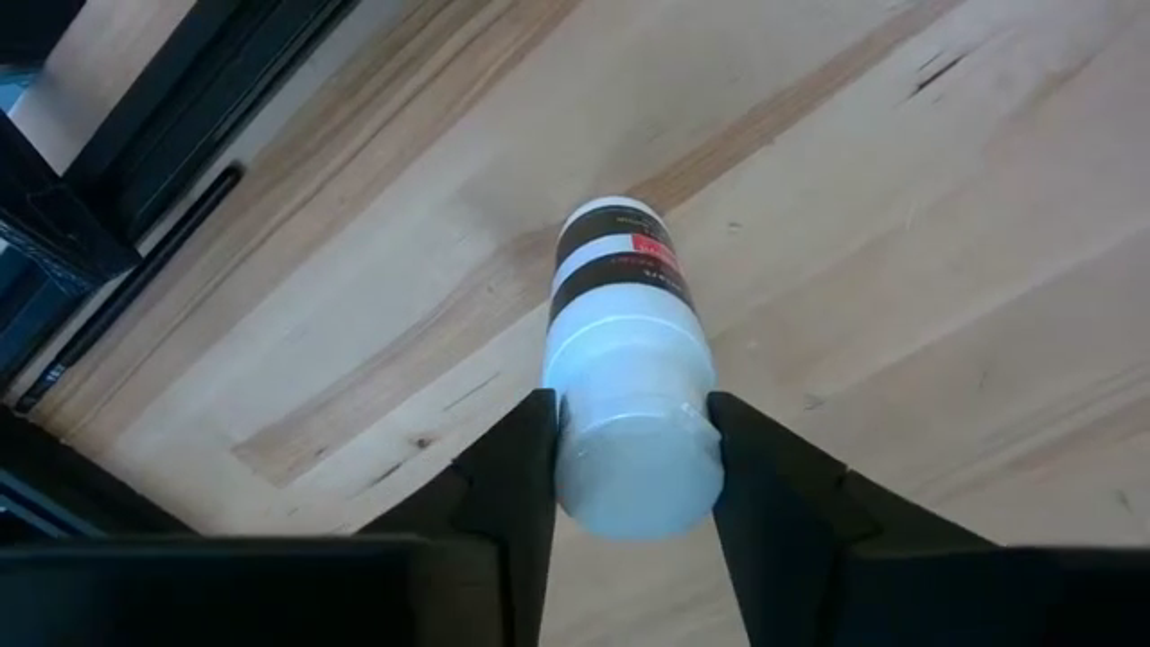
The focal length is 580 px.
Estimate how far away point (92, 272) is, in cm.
15.7
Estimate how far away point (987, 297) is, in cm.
17.9
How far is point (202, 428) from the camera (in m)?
0.219
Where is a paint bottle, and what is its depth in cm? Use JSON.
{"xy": [629, 367], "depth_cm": 9.6}
